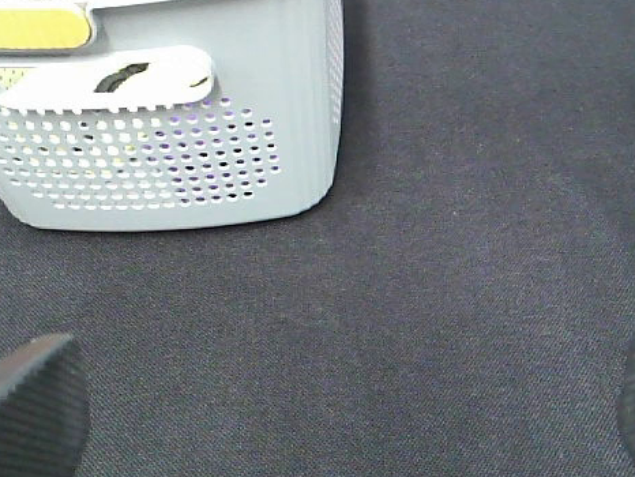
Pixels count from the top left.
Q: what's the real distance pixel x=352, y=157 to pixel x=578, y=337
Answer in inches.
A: roughly 7.9 in
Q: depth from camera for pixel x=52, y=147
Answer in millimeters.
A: roughly 392 mm
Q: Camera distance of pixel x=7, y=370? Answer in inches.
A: roughly 4.0 in
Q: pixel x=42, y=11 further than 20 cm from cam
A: yes
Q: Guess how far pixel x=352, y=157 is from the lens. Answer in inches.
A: roughly 19.3 in
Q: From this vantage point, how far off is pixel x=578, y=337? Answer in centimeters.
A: roughly 38.8 cm
